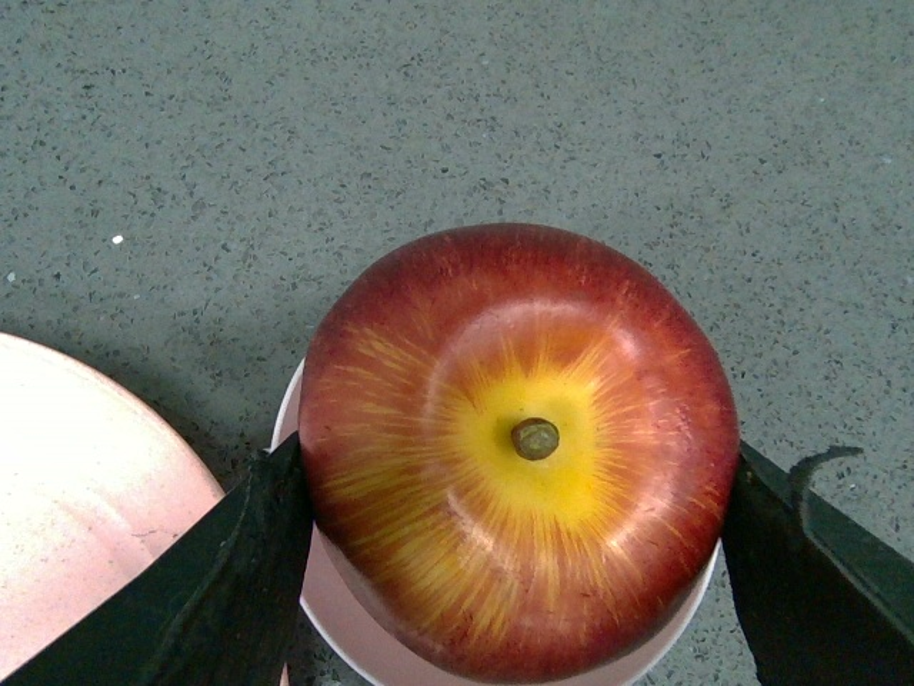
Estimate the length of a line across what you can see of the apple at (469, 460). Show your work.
Physical size: about 6.7 cm
Endpoints: (310, 493), (733, 408)
Size in pixels = sqrt((733 - 310)^2 + (493 - 408)^2) = 431 px
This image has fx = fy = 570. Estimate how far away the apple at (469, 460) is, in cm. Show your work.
Depth = focal length * physical size / size in pixels = 570 * 6.7 / 431 = 8.9 cm
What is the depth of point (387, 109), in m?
0.24
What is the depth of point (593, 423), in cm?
8.4
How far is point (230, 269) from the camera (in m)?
0.20
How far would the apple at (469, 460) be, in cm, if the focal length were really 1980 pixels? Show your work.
Depth = focal length * physical size / size in pixels = 1980 * 6.7 / 431 = 30.8 cm
